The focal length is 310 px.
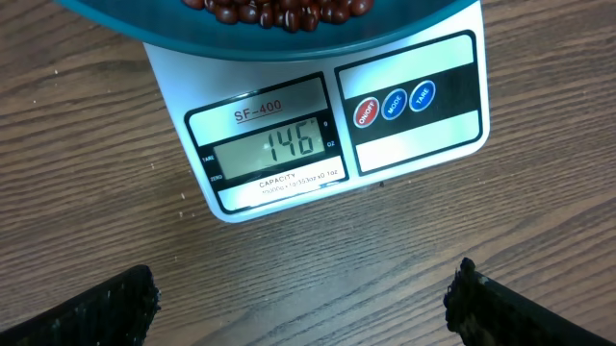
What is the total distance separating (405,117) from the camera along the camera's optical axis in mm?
157

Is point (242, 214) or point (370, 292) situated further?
point (370, 292)

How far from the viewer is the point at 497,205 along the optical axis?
0.621ft

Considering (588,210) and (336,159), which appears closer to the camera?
(336,159)

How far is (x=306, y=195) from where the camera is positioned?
0.165 metres

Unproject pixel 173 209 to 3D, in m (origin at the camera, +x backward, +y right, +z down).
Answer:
(-0.177, -0.077, 0.020)

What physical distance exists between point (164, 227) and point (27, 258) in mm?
80

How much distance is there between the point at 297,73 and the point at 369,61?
0.034m

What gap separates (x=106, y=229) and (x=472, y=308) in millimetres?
185

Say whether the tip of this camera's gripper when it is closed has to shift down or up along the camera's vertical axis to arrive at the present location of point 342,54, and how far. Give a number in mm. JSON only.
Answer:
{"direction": "up", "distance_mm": 59}

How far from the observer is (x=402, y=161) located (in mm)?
165

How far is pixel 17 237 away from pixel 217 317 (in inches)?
4.76

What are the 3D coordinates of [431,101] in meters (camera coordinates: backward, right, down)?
(-0.155, 0.061, -0.036)

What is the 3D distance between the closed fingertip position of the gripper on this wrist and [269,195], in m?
0.075

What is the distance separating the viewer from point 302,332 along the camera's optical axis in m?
0.199

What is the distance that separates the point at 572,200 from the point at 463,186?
0.073 meters

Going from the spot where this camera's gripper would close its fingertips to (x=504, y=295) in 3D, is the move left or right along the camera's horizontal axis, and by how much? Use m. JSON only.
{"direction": "right", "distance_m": 0.048}

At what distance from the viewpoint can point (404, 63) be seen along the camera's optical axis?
0.484 ft

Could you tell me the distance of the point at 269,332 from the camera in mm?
198

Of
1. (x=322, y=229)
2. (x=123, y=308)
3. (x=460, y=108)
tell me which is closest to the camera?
(x=123, y=308)

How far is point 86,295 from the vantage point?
2.84 inches

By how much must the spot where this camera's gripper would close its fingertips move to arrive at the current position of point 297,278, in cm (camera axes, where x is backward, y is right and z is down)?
(-9.6, -0.6, 3.0)

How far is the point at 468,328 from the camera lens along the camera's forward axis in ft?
0.299

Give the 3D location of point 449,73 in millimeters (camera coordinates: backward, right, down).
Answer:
(-151, 68, -49)

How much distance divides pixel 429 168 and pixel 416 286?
0.252ft

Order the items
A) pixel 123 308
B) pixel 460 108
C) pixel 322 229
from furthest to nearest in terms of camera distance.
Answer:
pixel 322 229 → pixel 460 108 → pixel 123 308

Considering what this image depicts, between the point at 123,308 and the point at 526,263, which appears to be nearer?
the point at 123,308
